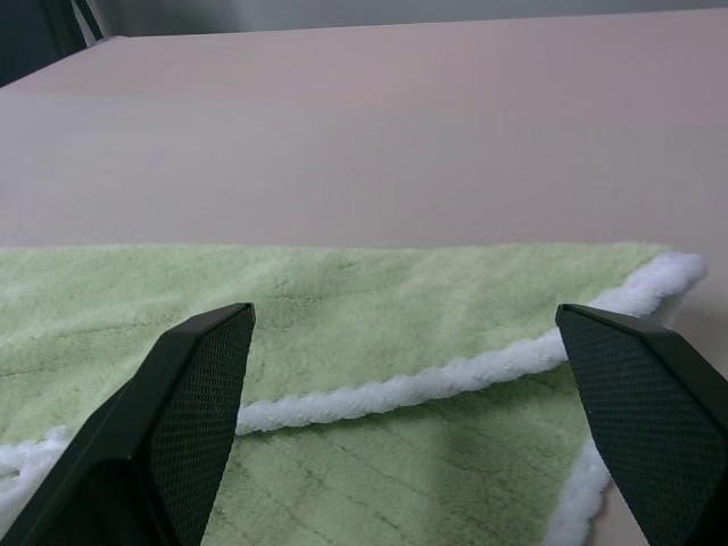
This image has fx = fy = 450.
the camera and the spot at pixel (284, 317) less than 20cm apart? yes
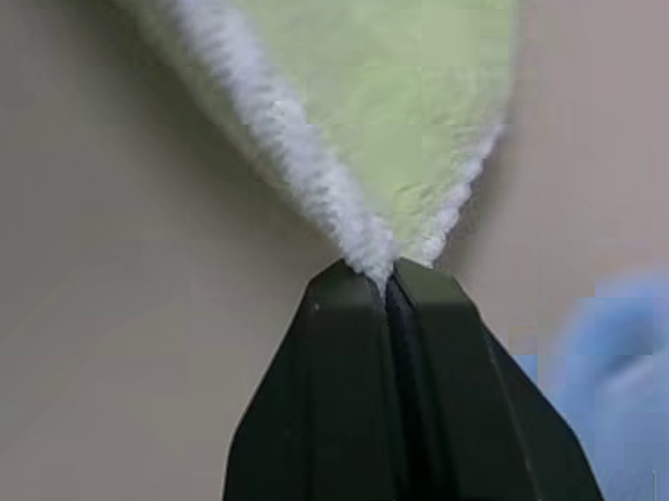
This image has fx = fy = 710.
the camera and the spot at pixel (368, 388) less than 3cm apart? no
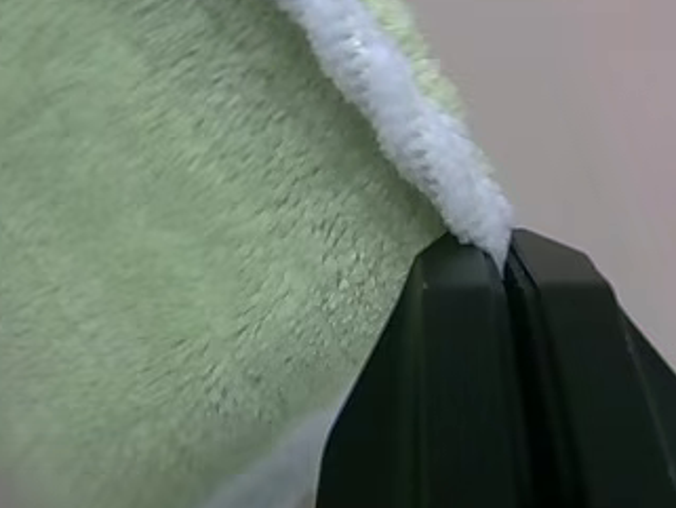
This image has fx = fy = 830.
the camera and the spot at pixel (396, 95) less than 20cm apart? yes
